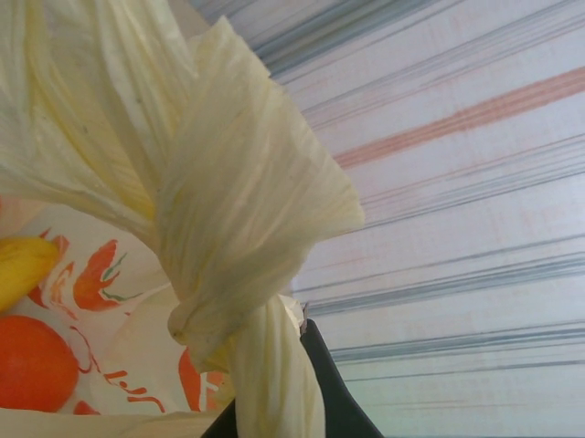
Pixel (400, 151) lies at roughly 649 millimeters from the camera.
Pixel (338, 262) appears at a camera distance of 656 millimeters.
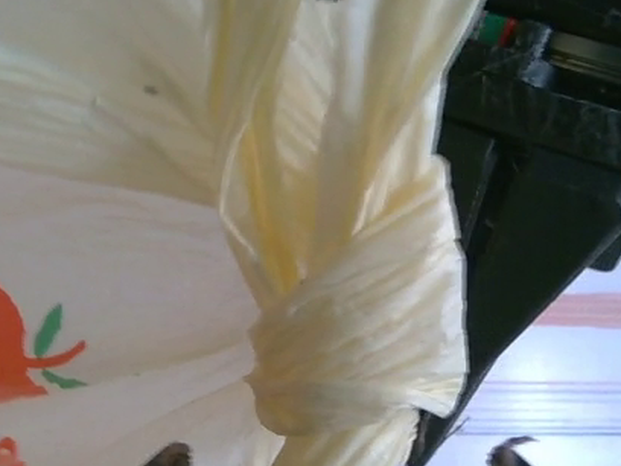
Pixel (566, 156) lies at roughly 104 millimeters from the camera.
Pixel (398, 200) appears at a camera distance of 101 millimeters.
